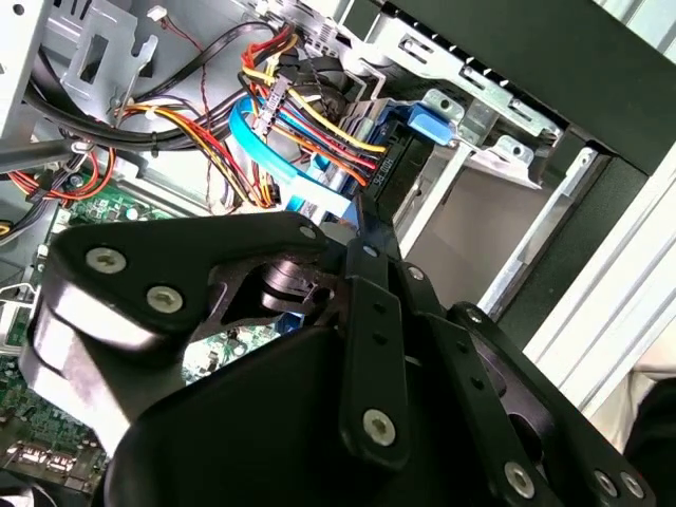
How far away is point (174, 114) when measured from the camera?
0.239 metres

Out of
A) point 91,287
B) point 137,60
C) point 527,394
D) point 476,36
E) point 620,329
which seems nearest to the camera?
point 91,287

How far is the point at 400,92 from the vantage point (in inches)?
7.40

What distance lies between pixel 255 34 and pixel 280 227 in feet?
0.736

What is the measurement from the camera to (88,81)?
0.236 metres

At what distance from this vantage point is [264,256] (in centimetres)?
9.9

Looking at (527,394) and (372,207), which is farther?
(372,207)

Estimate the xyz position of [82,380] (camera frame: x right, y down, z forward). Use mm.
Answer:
(-43, 22, 70)

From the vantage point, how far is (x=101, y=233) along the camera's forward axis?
3.04 inches

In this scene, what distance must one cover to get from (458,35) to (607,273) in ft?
1.053

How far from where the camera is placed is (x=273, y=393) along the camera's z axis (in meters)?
0.072

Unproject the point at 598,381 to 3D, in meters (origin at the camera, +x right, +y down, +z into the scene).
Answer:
(0.257, 0.128, 0.407)

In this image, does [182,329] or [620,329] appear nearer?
[182,329]

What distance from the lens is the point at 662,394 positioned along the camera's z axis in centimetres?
74.4

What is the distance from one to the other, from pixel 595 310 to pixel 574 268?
25.9cm

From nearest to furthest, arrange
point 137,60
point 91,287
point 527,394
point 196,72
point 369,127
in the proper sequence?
point 91,287 → point 527,394 → point 369,127 → point 137,60 → point 196,72

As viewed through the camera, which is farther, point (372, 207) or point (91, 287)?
point (372, 207)

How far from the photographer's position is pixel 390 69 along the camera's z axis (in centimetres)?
18.3

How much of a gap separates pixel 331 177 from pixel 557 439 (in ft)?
0.453

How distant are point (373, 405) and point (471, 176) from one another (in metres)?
0.249

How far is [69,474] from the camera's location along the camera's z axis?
341 mm

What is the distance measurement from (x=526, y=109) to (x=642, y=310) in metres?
0.335

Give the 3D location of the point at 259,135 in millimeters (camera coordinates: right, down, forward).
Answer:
(-28, -42, 153)
